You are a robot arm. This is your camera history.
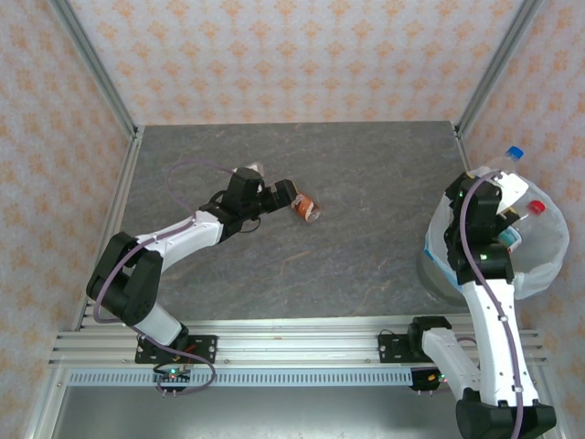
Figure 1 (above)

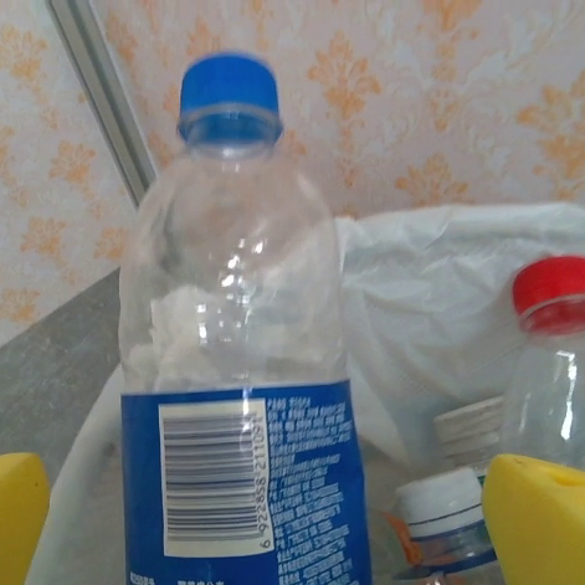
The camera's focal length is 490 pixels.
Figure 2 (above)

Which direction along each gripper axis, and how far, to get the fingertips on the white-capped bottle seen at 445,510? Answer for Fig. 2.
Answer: Move 66mm right, 76mm down and 55mm forward.
